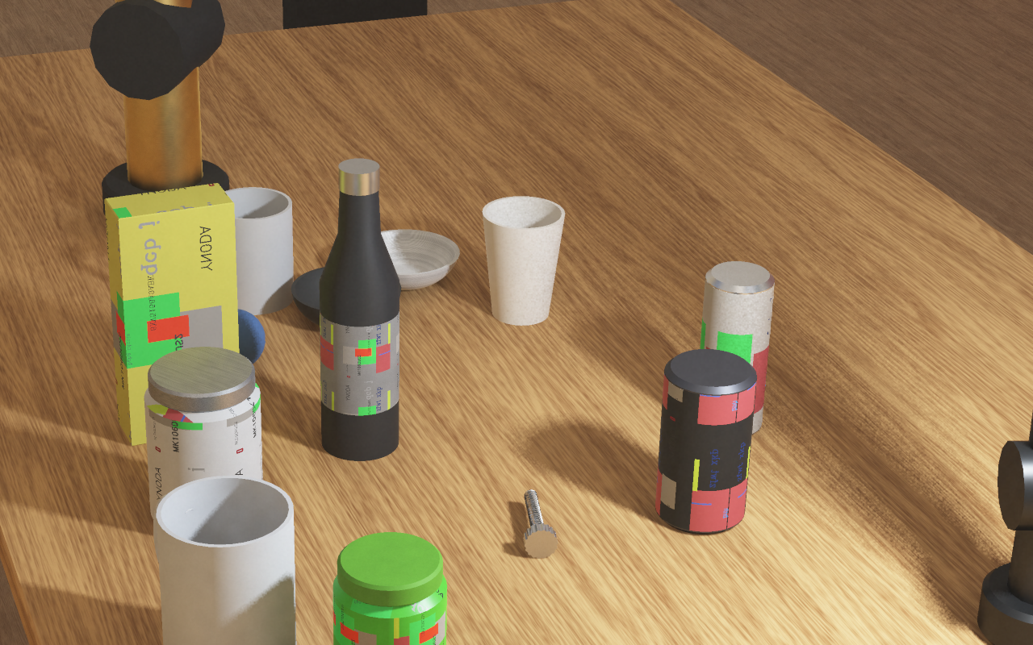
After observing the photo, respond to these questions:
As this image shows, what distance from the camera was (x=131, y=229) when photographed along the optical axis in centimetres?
157.3

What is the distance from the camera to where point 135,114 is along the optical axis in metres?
1.977

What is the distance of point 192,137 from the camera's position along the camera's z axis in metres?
1.998

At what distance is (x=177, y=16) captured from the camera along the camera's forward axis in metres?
1.926

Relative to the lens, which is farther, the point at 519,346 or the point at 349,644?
the point at 519,346

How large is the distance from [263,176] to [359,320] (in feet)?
1.904

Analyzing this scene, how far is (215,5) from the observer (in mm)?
1989

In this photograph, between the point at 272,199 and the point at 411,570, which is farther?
the point at 272,199

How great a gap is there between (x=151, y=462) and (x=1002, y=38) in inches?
162.96

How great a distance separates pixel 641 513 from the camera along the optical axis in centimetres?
158.4

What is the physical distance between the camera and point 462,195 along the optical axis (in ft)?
6.909

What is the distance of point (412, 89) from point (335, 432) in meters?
0.804

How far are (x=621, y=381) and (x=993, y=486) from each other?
12.46 inches

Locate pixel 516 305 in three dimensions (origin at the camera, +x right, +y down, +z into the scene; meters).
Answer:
(0.000, -0.015, 1.844)

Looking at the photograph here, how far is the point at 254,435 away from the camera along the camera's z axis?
152.0 cm

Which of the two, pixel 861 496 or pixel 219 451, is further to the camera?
pixel 861 496

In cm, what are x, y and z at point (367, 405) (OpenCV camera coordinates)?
(-11.2, 6.3, 162.1)

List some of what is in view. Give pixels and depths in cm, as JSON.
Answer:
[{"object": "mug", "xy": [226, 575], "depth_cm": 132.9}, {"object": "box", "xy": [168, 285], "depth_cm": 160.5}]
